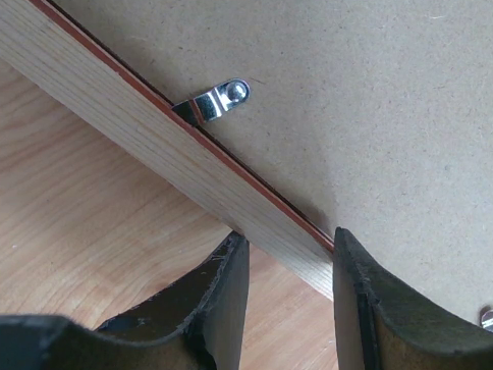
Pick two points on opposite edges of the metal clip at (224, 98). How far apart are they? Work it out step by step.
Real size ≈ 2.1 cm
Edges: (182, 117), (249, 87)
Apparent size = √((249 − 182)² + (117 − 87)²) = 73 px
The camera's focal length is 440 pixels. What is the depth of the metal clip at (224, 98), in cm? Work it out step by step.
Depth = focal length × real size ÷ apparent size = 440 × 2.1 ÷ 73 = 12.7 cm
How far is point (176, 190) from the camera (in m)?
0.143
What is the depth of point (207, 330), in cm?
7.0
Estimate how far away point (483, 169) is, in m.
0.167
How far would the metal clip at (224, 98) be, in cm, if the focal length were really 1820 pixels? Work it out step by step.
Depth = focal length × real size ÷ apparent size = 1820 × 2.1 ÷ 73 = 52.4 cm
